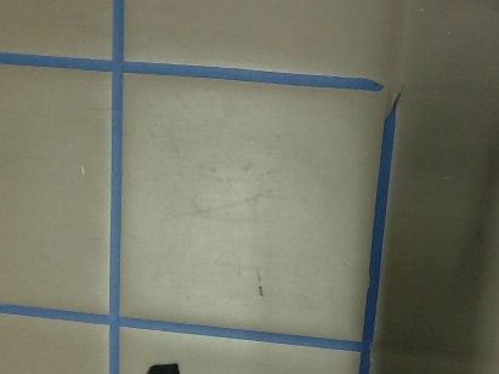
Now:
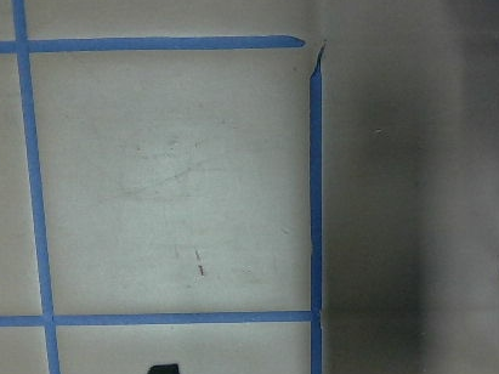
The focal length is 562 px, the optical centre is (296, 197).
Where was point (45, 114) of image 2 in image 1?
[132, 131]
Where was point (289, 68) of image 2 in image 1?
[365, 110]
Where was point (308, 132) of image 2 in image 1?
[377, 172]
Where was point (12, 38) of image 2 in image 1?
[109, 57]
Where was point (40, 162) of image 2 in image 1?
[123, 174]
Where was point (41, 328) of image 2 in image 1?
[107, 327]
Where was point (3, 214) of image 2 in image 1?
[83, 218]
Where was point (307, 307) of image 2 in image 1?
[359, 338]
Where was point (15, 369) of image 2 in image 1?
[78, 362]
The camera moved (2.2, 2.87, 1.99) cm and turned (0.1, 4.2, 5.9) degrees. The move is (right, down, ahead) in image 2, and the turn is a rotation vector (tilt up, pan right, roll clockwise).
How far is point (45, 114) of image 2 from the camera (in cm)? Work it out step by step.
Same point in image 1: (132, 131)
Lens distortion: small
With the camera's turn undone = (132, 131) rotated by (-0.1, -4.2, -5.9) degrees = (80, 150)
Shift in y = 150 − 114 = 36 px
Pixels from centre = 150 − 197 = -47 px
Depth = (focal length × move down − pixels from centre × move ahead) ÷ shift = (562 × 2.87 − (-47) × 1.99) ÷ 36 = (1612.94 − (-93.53)) ÷ 36 = 1706.47 ÷ 36 = 47.4 cm
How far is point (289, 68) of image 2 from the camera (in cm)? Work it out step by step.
Same point in image 1: (365, 110)
Lens distortion: small
With the camera's turn undone = (365, 110) rotated by (-0.1, -4.2, -5.9) degrees = (314, 107)
Shift in y = 107 − 68 = 39 px
Pixels from centre = 107 − 197 = -90 px
Depth = (focal length × move down − pixels from centre × move ahead) ÷ shift = (562 × 2.87 − (-90) × 1.99) ÷ 39 = (1612.94 − (-179.1)) ÷ 39 = 1792.04 ÷ 39 = 45.9 cm
